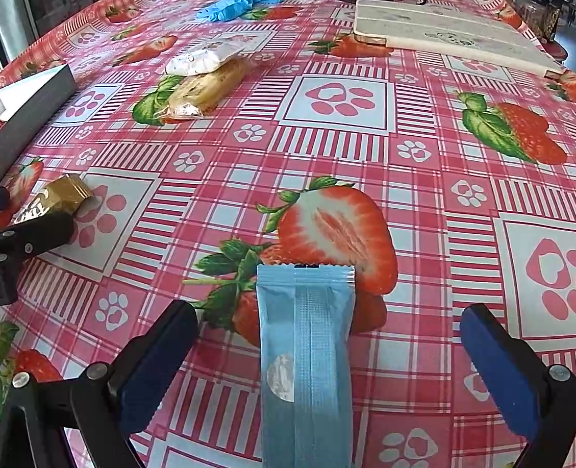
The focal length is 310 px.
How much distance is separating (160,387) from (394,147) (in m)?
0.162

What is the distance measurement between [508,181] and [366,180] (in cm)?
8.4

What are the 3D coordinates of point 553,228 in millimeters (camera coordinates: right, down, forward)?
(138, -1, 122)

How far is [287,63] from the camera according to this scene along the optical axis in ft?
0.796

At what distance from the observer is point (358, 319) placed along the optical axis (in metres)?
0.113

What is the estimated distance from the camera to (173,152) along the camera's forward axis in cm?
18.2

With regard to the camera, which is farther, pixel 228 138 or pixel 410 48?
pixel 410 48

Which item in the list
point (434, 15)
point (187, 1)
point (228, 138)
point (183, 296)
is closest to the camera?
point (183, 296)

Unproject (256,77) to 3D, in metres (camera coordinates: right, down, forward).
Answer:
(-0.028, -0.125, 0.230)

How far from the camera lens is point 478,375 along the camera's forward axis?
0.092 m

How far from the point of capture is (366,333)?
109 millimetres

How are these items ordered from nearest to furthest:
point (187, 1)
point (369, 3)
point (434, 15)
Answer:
point (434, 15) < point (369, 3) < point (187, 1)

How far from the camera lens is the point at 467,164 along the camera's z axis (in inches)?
6.09

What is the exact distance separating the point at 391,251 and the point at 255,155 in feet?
0.299

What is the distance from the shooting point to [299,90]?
210 mm

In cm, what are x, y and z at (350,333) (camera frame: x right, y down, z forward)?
(2.2, 3.7, 11.0)

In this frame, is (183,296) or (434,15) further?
(434,15)

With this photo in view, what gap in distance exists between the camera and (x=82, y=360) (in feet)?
0.358

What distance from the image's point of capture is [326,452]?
0.074 metres

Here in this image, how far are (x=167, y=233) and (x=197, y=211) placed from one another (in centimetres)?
1.9

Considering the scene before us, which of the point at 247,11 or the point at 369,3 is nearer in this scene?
the point at 369,3

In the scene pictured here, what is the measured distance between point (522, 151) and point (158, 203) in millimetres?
222

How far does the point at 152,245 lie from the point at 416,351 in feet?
0.405
